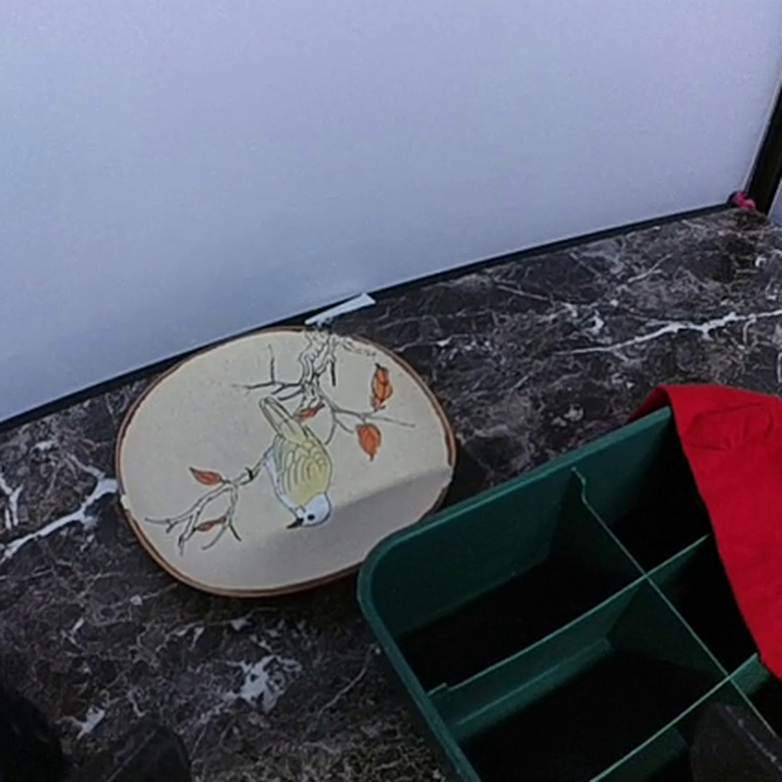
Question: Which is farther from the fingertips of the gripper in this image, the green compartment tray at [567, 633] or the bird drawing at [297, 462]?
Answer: The bird drawing.

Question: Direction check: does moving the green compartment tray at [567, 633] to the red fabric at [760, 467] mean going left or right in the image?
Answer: Right.

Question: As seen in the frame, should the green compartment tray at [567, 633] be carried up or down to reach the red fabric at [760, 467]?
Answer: Up.

